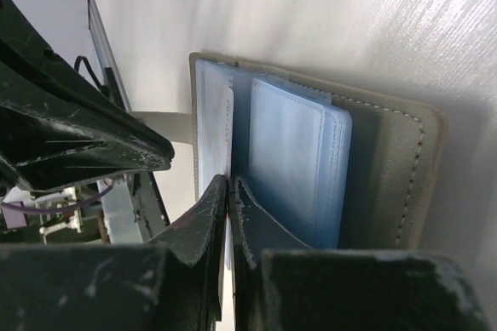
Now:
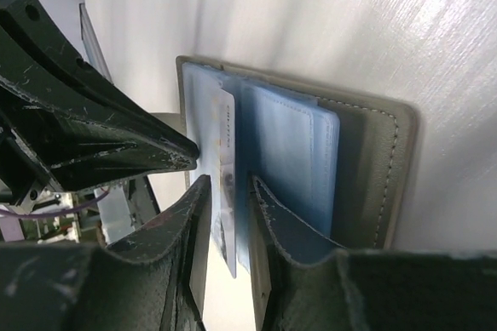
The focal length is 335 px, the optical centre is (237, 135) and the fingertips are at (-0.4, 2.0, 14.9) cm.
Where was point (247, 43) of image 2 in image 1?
[263, 38]
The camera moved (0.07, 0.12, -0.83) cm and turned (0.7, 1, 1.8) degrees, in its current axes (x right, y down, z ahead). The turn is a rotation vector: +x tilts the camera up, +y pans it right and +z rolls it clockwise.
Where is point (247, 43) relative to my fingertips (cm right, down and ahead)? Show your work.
Match in image 1: (263, 38)
Lens distortion: small
With the camera's turn undone = (263, 38) rotated by (-0.7, -1, -1.8) degrees = (254, 42)
Shift in x = 254 - 247 = 7 px, too small to triangulate
Depth by eye ≈ 14.9 cm
Right of the camera = (x - centre x) · depth / focal length = (247 - 237) · 14.9 / 335 = 0.4 cm
Down from the camera = (y - centre y) · depth / focal length = (43 - 135) · 14.9 / 335 = -4.1 cm
From the fingertips = (right, down, depth) - fingertips = (0.4, -4.1, 14.9) - (-0.4, 2.0, 14.9) = (0.8, -6.1, 0.0) cm
Would closing now pinch that exact spot? no
